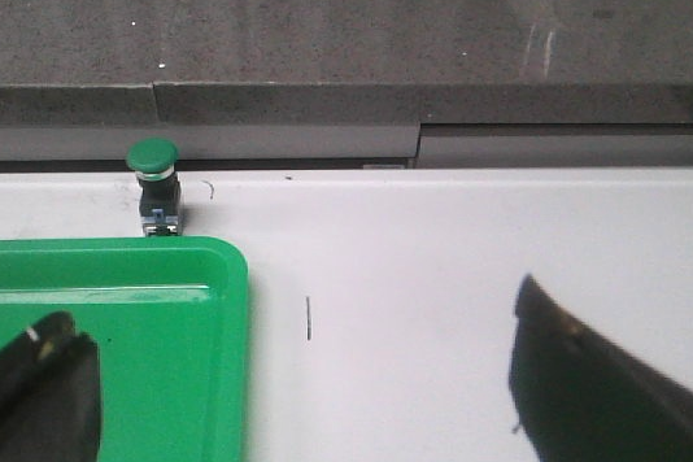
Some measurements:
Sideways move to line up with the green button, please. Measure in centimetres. For the green button: 10.5 centimetres to the left.
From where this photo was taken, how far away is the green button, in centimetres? I'd estimate 47.9 centimetres.
